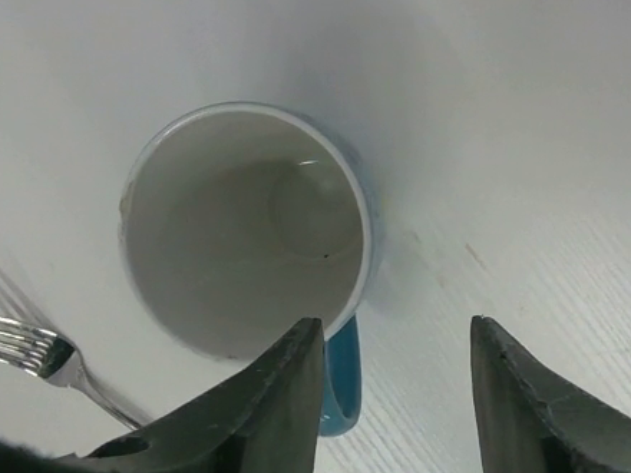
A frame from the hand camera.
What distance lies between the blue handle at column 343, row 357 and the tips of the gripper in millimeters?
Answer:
That's about 73 mm.
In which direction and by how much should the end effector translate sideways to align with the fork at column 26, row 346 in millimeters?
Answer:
It's 193 mm to the left.
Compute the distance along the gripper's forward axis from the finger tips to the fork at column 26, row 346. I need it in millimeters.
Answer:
Around 85 mm forward.
